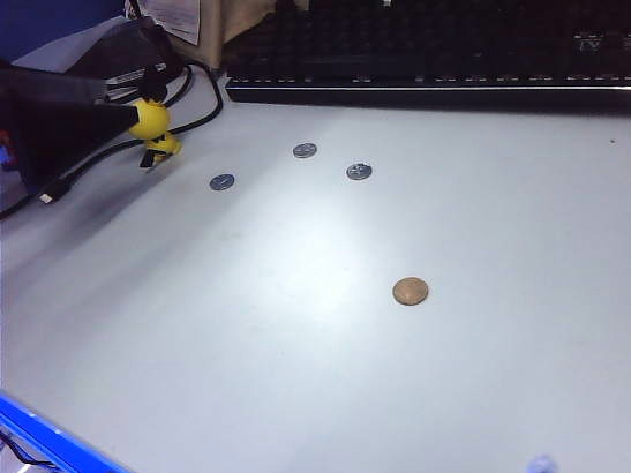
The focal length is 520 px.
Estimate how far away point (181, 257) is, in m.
0.345
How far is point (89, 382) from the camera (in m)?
0.287
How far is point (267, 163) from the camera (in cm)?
40.7
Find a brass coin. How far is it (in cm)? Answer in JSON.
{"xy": [410, 292], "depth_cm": 29.7}
